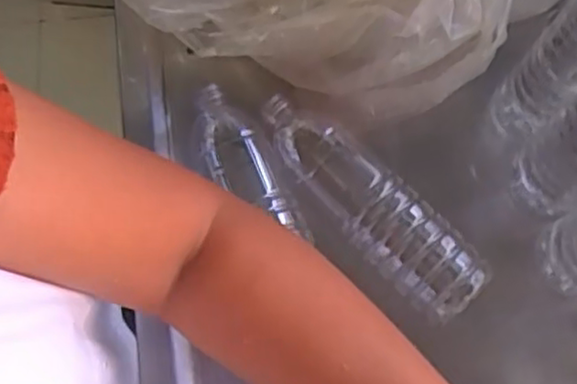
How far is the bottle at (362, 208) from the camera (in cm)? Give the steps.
Edges: (265, 104), (470, 301)
True size ~ 21.0 cm
Apparent size = sqrt((470 - 265)**2 + (301 - 104)**2) = 284 px
Focal length ~ 690 px
Depth = focal length * true size / apparent size = 690 * 21.0 / 284 = 51.0 cm
